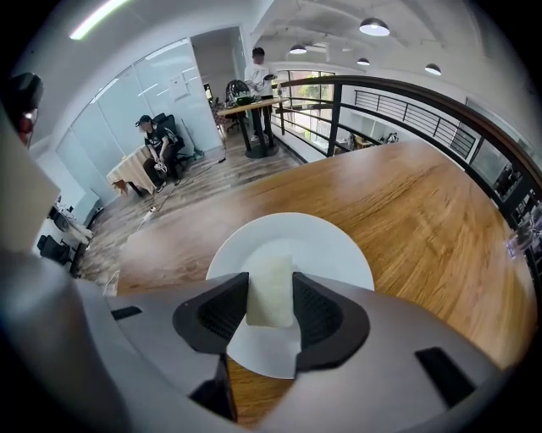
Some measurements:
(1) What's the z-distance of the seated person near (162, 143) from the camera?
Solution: The depth is 154.7 centimeters.
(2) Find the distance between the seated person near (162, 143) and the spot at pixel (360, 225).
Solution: 261.1 centimeters or so.
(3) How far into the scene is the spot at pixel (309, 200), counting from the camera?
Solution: Somewhere near 16.9 centimeters.
